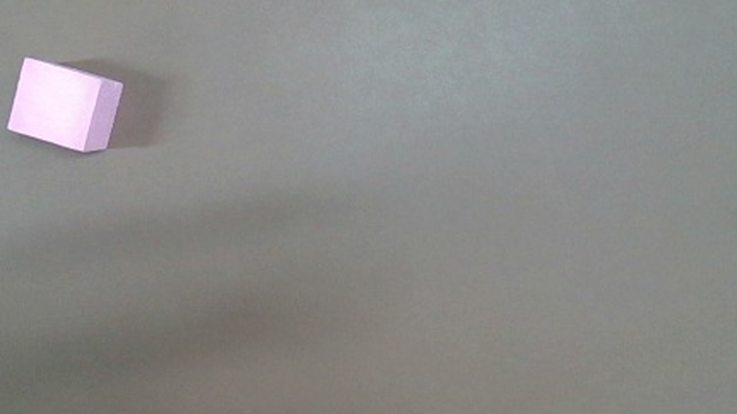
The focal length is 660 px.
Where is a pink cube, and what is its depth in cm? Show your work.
Position in the image: (65, 106)
Endpoints: (16, 94), (114, 119)
Span in pixels = sqrt((114 - 16)^2 + (119 - 94)^2) = 101 px
True span: about 7.7 cm
Distance = focal length * true span / span in pixels = 660 * 7.7 / 101 = 50.3 cm
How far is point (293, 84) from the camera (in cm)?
57.1
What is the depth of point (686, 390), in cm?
60.4
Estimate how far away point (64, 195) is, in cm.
58.9
